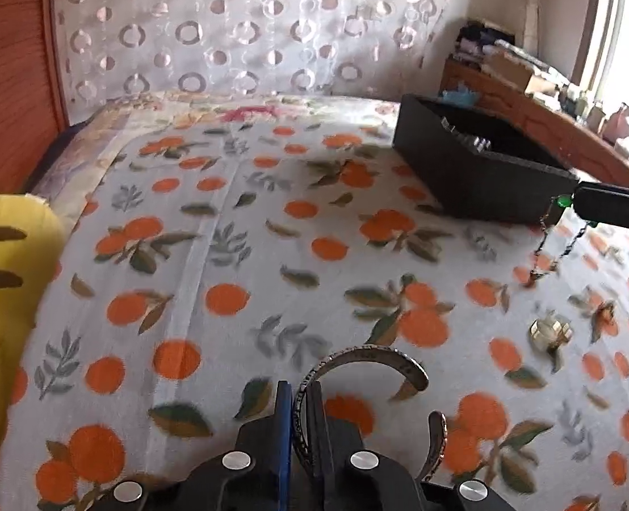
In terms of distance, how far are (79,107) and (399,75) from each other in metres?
1.973

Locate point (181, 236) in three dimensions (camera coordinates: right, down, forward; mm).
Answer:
(-78, -13, 195)

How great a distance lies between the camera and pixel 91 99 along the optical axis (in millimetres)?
1626

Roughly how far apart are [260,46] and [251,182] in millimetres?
1917

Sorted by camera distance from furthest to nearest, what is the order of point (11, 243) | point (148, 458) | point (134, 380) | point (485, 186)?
point (11, 243) → point (485, 186) → point (134, 380) → point (148, 458)

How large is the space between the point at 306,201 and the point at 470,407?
16.3 cm

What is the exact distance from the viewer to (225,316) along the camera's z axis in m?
0.156

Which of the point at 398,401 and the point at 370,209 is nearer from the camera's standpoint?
the point at 398,401

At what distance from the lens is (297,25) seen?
67.21 inches

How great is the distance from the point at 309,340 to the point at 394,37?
223.7 cm

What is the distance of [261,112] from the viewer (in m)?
1.131

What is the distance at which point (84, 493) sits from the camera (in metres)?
0.084

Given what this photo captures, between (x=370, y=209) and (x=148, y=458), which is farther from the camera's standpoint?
(x=370, y=209)

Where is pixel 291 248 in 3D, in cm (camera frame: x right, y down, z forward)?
(-1.3, -0.4, 19.7)

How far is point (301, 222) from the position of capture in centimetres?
21.6

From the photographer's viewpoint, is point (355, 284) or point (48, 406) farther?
point (355, 284)

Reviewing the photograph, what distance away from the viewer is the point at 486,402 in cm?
13.5

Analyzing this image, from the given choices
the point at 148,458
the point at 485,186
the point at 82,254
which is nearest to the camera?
the point at 148,458

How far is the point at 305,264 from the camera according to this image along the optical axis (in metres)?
0.188

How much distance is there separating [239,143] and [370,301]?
0.660 feet

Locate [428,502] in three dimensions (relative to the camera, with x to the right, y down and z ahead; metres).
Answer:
(0.027, 0.054, 0.061)

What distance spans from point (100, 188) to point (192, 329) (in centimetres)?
16.6

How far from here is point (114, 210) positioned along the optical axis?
21.1 centimetres
